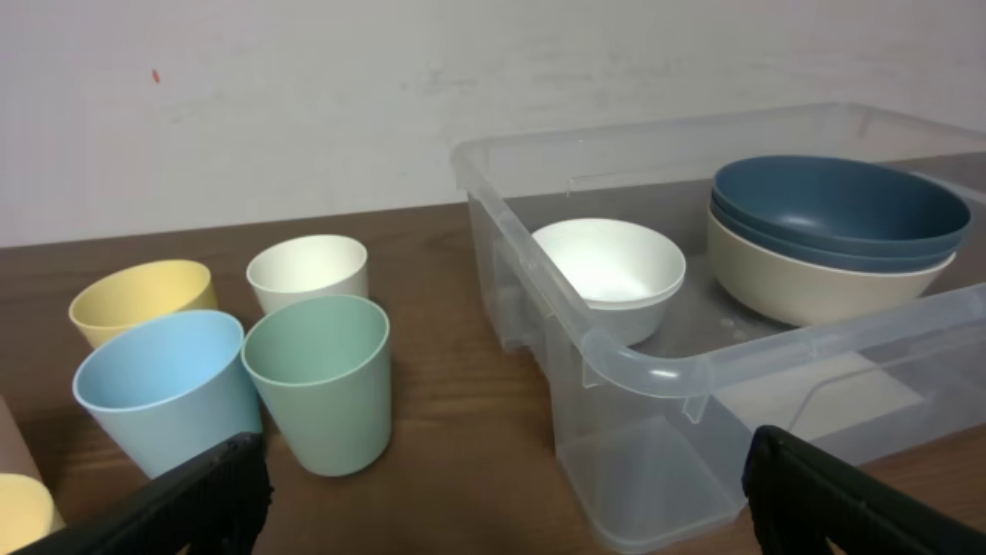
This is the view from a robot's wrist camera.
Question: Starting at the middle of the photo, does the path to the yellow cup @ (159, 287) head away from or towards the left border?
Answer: towards

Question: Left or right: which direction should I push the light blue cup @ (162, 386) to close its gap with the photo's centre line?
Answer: right

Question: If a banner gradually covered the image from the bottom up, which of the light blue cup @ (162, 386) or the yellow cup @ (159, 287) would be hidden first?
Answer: the light blue cup

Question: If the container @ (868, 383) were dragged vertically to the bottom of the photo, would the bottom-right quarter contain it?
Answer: yes

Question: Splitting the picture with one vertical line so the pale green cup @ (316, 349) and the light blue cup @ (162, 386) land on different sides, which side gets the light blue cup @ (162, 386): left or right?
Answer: left

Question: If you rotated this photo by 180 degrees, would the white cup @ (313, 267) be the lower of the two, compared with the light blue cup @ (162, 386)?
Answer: yes

